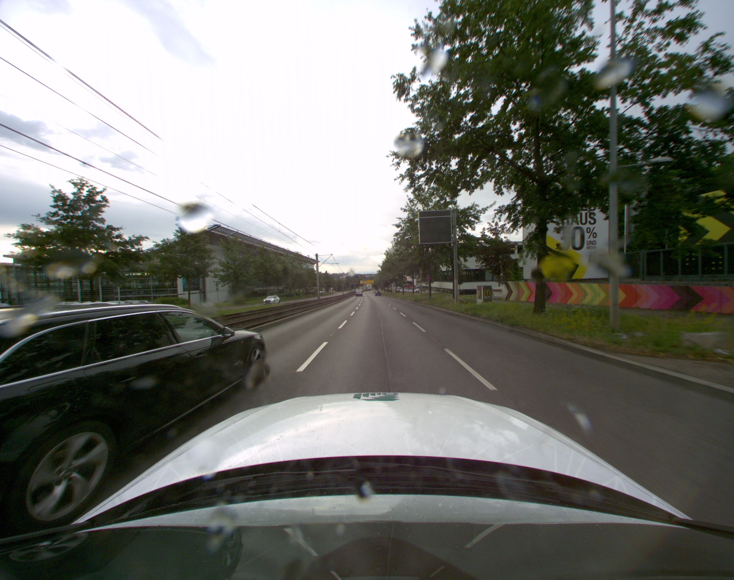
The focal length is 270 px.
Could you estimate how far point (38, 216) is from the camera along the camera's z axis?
21.6 metres

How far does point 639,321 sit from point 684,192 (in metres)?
4.33

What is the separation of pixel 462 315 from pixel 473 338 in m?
7.90

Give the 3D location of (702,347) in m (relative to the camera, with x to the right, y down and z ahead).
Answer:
(6.51, 1.16, 5.42)

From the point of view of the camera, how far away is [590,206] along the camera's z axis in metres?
8.98

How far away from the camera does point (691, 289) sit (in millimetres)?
10439

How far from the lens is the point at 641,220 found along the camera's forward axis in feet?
27.4

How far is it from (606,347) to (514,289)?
18.2 metres

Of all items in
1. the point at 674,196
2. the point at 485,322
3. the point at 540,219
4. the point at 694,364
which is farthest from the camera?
the point at 485,322

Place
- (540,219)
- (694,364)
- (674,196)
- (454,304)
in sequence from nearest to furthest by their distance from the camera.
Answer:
(694,364), (674,196), (540,219), (454,304)

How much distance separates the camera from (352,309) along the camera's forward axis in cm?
2260

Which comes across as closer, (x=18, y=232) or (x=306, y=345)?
(x=306, y=345)

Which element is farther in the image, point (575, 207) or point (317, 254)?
point (317, 254)

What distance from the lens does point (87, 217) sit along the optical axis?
22.1 meters

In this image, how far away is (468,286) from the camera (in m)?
55.2

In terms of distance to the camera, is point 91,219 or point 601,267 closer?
point 601,267

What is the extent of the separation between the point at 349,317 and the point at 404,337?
7.15 m

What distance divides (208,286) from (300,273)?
23.0 m

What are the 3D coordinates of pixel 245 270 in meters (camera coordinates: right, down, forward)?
(-22.62, -3.15, 49.12)

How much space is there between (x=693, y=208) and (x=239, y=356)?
12.4m

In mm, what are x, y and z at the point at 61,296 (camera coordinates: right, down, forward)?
(-65702, 1714, 58076)

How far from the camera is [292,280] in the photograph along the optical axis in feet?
257

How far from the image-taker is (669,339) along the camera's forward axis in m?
5.91
